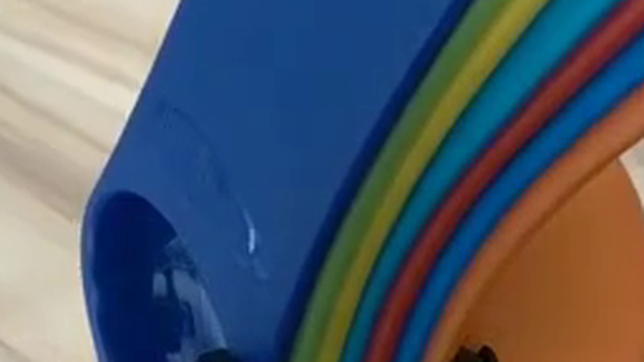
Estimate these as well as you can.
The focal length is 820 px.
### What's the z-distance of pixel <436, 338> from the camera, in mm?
94 millimeters

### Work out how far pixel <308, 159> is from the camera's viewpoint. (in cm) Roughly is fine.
9 centimeters

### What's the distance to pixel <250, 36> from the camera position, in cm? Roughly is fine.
9 centimeters

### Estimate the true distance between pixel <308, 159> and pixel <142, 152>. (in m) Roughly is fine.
0.03 meters

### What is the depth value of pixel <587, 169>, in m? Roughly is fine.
0.08 meters

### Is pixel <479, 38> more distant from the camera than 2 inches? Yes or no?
Yes

